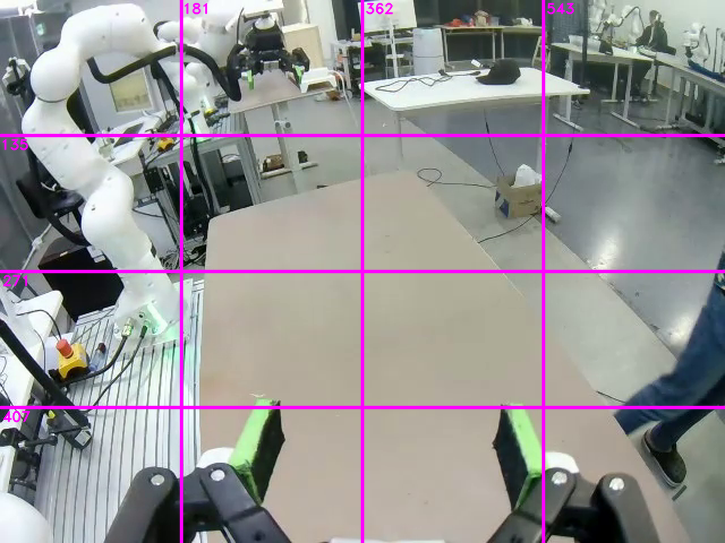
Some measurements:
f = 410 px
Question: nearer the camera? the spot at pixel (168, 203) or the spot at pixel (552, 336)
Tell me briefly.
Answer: Looks like the spot at pixel (552, 336).

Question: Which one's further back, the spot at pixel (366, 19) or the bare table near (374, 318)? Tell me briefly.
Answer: The spot at pixel (366, 19) is the farther one.

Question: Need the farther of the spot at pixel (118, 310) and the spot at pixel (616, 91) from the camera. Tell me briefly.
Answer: It's the spot at pixel (616, 91).

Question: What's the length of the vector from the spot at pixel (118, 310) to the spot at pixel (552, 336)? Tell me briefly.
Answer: About 3.3 ft, straight-line.

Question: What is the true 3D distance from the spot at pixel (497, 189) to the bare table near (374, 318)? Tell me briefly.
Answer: I get 6.6 ft.

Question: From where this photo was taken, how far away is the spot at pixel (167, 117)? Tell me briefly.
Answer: Its depth is about 8.9 ft.

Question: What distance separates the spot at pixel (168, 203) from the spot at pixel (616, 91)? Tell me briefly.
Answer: Close to 17.6 ft.

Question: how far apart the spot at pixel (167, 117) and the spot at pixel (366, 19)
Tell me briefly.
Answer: About 9.7 ft.

